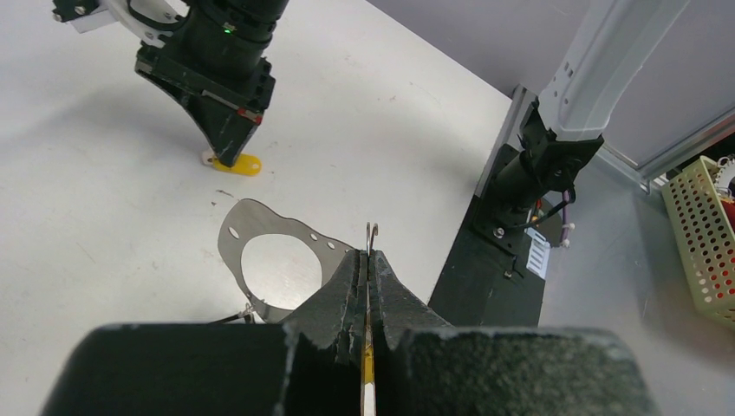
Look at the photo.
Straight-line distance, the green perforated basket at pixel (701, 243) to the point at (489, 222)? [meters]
~0.399 meters
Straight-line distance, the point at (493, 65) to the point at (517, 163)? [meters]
~0.332 meters
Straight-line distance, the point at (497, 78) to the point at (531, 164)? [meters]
~0.356 meters
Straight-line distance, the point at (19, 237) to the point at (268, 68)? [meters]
~0.243 meters
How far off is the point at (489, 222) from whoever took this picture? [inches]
~19.0 inches
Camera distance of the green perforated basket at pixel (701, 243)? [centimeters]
~59.7 centimeters
